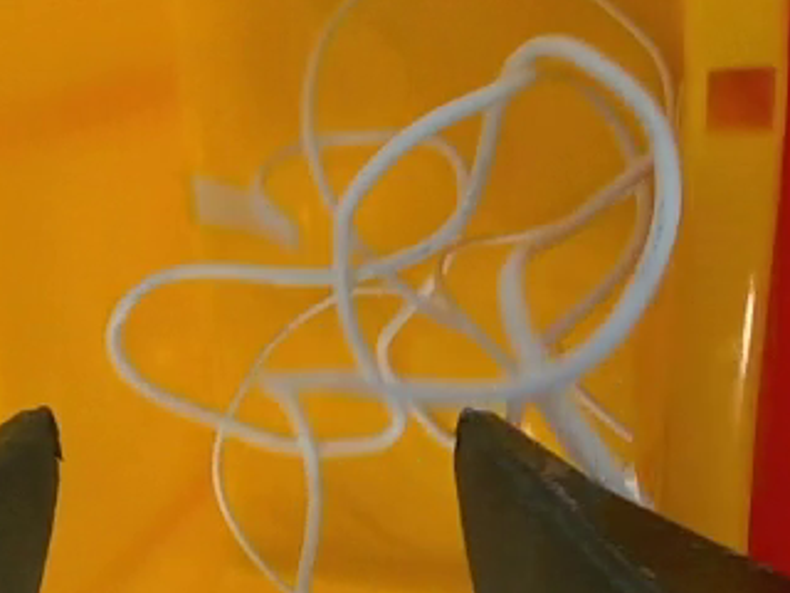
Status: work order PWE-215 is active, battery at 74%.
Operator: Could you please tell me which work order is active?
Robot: The active work order is PWE-215.
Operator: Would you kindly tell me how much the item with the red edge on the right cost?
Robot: Sorry, the photo can't show that.
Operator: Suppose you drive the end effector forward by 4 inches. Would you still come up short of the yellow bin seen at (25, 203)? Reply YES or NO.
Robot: NO
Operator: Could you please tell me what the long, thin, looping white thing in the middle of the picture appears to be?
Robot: It appears to be a tangled white cord or cable.
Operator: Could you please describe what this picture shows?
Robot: A close-up view shows loosely tangled pale cords against a yellow-orange surface, with dark gripper fingers at the lower edge and a strip of red on the right.
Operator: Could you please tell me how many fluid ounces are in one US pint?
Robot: 16 US fluid ounces.
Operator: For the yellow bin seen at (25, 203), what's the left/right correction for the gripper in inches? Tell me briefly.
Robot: Probably 1.7 inches to the left.
